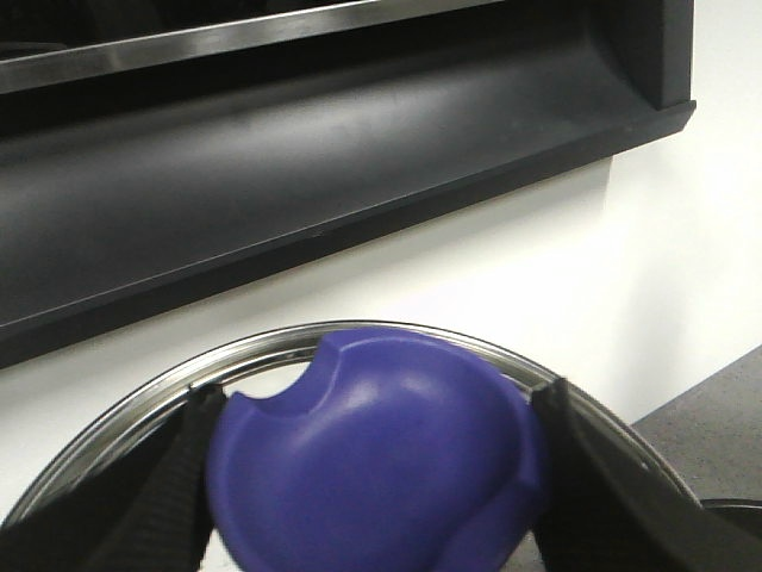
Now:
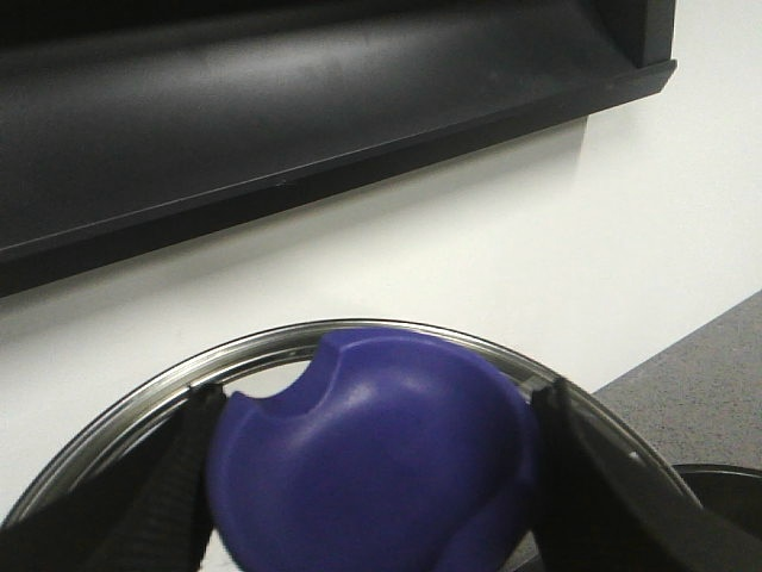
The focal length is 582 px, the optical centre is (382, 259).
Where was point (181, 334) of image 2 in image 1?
hidden
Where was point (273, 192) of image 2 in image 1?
[310, 241]
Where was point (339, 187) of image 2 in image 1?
[371, 234]
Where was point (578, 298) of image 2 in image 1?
[610, 330]
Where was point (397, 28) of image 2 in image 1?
[422, 85]
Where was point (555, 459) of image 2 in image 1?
on the gripper
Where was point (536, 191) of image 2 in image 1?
[563, 227]
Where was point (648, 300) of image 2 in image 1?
[683, 331]
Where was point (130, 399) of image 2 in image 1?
moved
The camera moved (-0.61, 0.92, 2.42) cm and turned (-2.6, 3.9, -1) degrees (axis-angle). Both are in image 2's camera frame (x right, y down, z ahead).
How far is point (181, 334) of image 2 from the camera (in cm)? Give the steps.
In image 1: hidden, so can't triangulate
Depth ≈ 37.4 cm
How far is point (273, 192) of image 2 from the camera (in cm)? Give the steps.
In image 1: (310, 241)
Lens distortion: small
With the camera's turn undone = (310, 241) rotated by (2.6, -3.9, 1) degrees = (270, 213)
Parallax in y = 213 - 192 = 21 px
Pixels from centre = 213 - 259 = -46 px
Depth = (focal length × move down - pixels from centre × move ahead) / parallax = (582 × 0.92 - (-46) × 2.42) / 21 = (535.44 - (-111.32)) / 21 = 646.76 / 21 = 30.8 cm
